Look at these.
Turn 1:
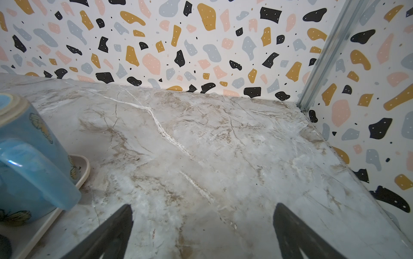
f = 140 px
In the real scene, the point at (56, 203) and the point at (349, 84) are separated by 22.4 inches, point to point.
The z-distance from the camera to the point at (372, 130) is 11.6 inches.
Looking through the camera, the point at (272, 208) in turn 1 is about 7.9 inches away.
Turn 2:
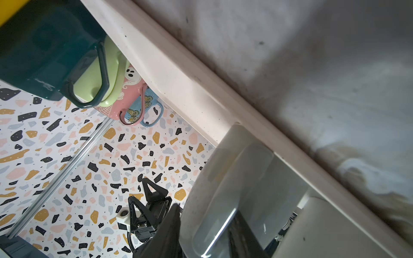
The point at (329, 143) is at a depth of 2.8 inches.
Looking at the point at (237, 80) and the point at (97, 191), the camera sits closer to the point at (237, 80).
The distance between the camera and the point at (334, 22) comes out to 1.3 inches.
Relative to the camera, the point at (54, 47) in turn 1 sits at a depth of 17.7 inches.
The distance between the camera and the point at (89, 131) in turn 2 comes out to 29.3 inches.
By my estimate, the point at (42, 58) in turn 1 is 18.5 inches from the camera.
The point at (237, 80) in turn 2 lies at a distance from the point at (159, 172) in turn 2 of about 32.0 inches.
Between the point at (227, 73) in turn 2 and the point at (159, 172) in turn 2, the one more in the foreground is the point at (227, 73) in turn 2.
